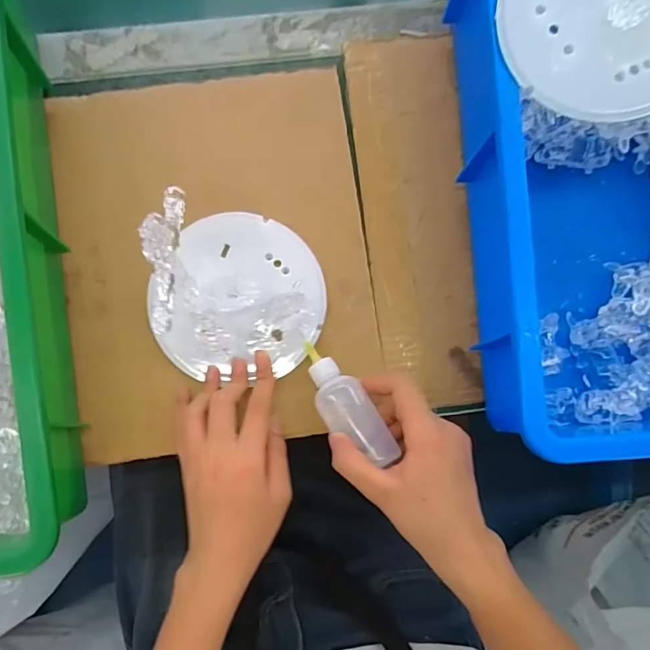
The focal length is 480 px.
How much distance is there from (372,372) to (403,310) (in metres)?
0.05

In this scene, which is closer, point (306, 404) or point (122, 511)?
point (306, 404)

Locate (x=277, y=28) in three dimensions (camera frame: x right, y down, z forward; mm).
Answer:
(-41, -236, 425)

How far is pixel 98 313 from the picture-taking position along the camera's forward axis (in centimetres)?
35.8

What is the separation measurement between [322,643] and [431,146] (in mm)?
420

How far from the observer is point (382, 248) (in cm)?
39.0

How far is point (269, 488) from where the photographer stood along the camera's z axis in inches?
12.22

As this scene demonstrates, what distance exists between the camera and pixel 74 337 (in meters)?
0.35

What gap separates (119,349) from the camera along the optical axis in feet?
1.16

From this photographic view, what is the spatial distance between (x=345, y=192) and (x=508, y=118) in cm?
12.5

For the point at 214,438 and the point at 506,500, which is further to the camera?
the point at 506,500

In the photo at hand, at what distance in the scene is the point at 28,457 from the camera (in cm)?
24.6

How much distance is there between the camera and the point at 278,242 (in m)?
0.38

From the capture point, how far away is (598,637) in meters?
0.58

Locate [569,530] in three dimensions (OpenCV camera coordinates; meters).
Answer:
(0.395, 0.338, 0.767)

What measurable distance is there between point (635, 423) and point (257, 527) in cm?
28.2

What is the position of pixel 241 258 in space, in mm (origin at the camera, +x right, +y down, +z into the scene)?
(-65, -47, 371)

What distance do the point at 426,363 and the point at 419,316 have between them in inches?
1.47

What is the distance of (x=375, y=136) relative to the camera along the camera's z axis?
412 millimetres

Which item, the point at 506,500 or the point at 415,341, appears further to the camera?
the point at 506,500

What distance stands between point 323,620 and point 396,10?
0.52 metres

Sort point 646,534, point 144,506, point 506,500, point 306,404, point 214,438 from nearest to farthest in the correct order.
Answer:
1. point 214,438
2. point 306,404
3. point 144,506
4. point 646,534
5. point 506,500

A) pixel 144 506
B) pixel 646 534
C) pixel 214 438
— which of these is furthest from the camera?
pixel 646 534
